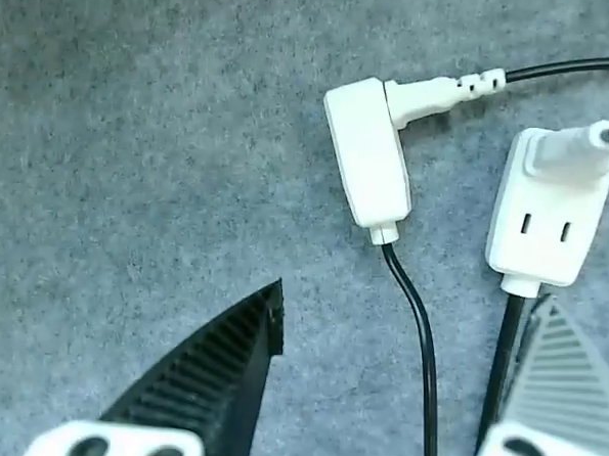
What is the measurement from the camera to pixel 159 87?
0.665ft

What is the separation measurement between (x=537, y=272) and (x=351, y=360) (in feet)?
0.264

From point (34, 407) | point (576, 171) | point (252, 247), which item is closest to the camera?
point (576, 171)

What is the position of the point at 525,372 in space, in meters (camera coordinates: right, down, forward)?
(0.044, 0.028, 0.091)

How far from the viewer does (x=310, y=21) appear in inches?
7.11

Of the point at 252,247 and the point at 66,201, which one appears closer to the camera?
the point at 252,247

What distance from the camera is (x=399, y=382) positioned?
0.186 meters

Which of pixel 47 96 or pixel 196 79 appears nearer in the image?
pixel 196 79

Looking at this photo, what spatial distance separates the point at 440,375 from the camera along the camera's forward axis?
181 mm

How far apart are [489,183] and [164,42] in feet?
0.478

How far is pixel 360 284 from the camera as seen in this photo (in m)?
0.186

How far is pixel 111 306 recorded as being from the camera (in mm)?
224

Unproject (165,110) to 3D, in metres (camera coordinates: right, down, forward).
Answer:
(-0.061, -0.051, 0.203)

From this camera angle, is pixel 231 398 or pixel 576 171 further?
pixel 576 171

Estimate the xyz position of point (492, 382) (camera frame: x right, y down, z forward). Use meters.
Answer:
(0.070, 0.058, 0.172)

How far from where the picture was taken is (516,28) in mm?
160

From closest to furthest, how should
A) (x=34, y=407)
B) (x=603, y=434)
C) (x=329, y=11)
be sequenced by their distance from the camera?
(x=603, y=434) → (x=329, y=11) → (x=34, y=407)

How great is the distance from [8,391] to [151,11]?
21.0 cm

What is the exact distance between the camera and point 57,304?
9.17 inches

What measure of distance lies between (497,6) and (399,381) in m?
0.144

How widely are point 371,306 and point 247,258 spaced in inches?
2.23

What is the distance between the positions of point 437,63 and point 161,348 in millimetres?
172

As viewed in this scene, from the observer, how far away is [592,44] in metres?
0.154
